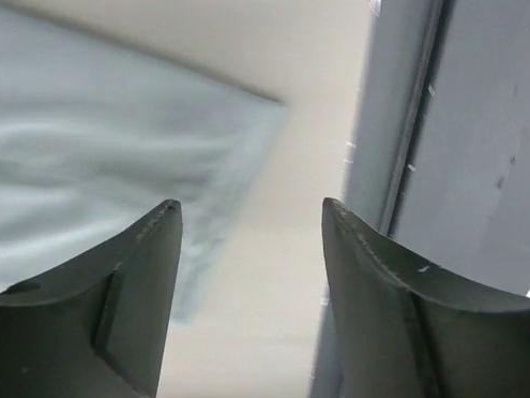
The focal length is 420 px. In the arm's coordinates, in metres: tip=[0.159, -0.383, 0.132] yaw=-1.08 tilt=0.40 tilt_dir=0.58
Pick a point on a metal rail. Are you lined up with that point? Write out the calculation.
Metal rail: at (413, 112)
Spot straight below the gripper: (259, 96)
Error right in the image ≈ 0.096 m
Error up in the image ≈ -0.012 m
Image right, in the arm's axes = (cos(yaw), sin(yaw)) = (cos(-1.08), sin(-1.08)) = (0.471, -0.882)
Image up, in the arm's axes = (-sin(yaw), cos(yaw)) = (0.882, 0.471)
Move = error right × image right + error up × image up = 0.096 × (0.471, -0.882) + (-0.012) × (0.882, 0.471) = (0.035, -0.090) m
Goal = tip + move = (0.159, -0.383) + (0.035, -0.090) = (0.194, -0.473) m
Distance to move = √(0.035² + (-0.090)²) = 0.097 m
Lined up (within 0.02 m)? 0.097 ≥ 0.02, so no
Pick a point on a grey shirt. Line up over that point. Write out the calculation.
Grey shirt: at (39, 144)
Spot straight below the gripper: (259, 96)
Error right in the image ≈ -0.147 m
Error up in the image ≈ -0.033 m
Image right, in the arm's axes = (cos(yaw), sin(yaw)) = (cos(-1.08), sin(-1.08)) = (0.471, -0.882)
Image up, in the arm's axes = (-sin(yaw), cos(yaw)) = (0.882, 0.471)
Move = error right × image right + error up × image up = -0.147 × (0.471, -0.882) + (-0.033) × (0.882, 0.471) = (-0.098, 0.114) m
Goal = tip + move = (0.159, -0.383) + (-0.098, 0.114) = (0.061, -0.269) m
Distance to move = √((-0.098)² + 0.114²) = 0.150 m
Already lined up (within 0.02 m)? 0.150 ≥ 0.02, so no
